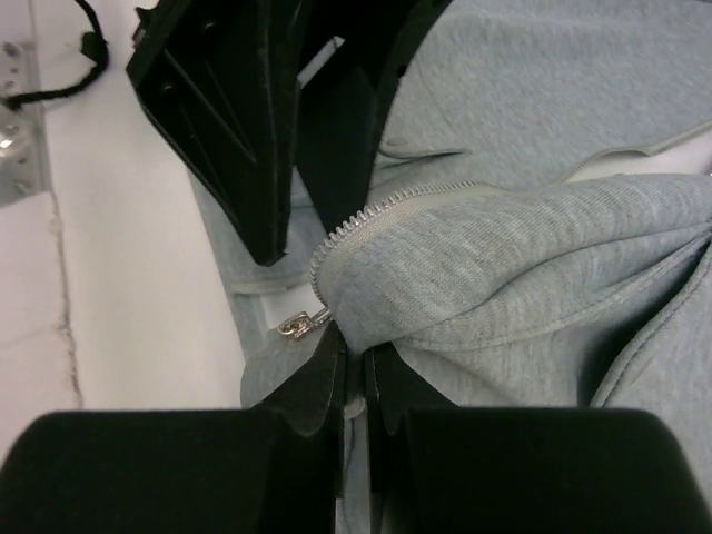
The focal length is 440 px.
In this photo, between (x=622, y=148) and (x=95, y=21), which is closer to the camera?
(x=622, y=148)

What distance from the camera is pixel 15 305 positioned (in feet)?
1.027

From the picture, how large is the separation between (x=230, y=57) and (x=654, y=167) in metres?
0.330

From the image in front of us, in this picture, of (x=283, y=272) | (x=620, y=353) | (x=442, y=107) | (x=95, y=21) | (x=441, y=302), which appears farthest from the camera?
(x=95, y=21)

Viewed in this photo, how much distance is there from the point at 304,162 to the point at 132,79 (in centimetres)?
7.6

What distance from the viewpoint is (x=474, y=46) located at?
14.87 inches

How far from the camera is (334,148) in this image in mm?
192

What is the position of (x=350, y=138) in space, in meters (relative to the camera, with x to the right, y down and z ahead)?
(-0.006, -0.057, 0.187)

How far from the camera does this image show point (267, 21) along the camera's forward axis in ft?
0.419

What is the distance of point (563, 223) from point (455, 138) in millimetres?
246

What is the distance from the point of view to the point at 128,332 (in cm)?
30.4

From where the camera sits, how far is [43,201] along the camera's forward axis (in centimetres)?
35.2

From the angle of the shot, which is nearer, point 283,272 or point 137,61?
point 137,61

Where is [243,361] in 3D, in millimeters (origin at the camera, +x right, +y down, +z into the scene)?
(-81, 59, 291)

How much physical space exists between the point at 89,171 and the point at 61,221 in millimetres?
50

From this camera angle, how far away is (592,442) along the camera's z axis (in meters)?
0.033

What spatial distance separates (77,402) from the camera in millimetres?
283
